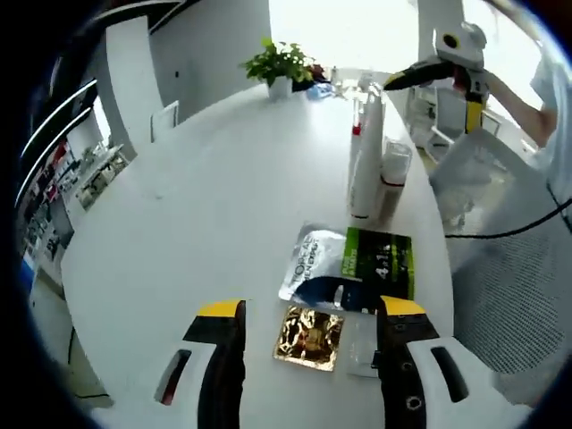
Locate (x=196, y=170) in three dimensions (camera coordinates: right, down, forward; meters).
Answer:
(-0.273, -0.125, 0.408)

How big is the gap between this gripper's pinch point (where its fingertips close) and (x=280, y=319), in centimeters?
8.6

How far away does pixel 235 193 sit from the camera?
32.8cm

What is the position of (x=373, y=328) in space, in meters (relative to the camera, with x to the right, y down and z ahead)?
(0.072, 0.115, 0.168)

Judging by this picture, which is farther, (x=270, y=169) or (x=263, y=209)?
(x=270, y=169)

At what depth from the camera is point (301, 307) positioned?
0.192m

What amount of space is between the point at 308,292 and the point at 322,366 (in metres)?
0.086

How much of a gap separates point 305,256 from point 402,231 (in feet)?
0.475

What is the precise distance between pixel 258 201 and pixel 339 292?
19.5 centimetres

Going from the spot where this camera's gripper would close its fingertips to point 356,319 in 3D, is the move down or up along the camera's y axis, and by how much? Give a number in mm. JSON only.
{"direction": "down", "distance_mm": 56}

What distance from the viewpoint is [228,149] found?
18.04 inches

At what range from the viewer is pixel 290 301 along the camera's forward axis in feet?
0.646

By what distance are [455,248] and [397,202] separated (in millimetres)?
139

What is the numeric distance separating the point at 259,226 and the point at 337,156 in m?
0.230

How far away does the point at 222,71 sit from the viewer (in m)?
1.743

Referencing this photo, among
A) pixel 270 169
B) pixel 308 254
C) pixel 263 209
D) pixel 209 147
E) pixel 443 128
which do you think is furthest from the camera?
pixel 443 128

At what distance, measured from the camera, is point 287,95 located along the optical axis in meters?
0.860

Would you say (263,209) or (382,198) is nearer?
(382,198)

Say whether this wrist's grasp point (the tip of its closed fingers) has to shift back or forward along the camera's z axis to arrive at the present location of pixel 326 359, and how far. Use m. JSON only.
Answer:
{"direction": "forward", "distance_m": 0.027}

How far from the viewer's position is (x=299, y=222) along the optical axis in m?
0.272

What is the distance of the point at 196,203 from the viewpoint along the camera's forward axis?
321 mm

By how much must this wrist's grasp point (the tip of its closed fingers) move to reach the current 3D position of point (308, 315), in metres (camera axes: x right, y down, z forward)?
(0.007, 0.052, 0.060)

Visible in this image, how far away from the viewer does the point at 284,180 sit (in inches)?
13.46

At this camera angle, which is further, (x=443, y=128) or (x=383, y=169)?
(x=443, y=128)

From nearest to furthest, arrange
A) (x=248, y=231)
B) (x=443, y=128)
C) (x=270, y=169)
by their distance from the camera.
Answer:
(x=248, y=231) < (x=270, y=169) < (x=443, y=128)

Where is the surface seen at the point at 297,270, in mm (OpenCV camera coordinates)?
(-9, 60, 222)

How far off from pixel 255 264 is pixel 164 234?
0.200m
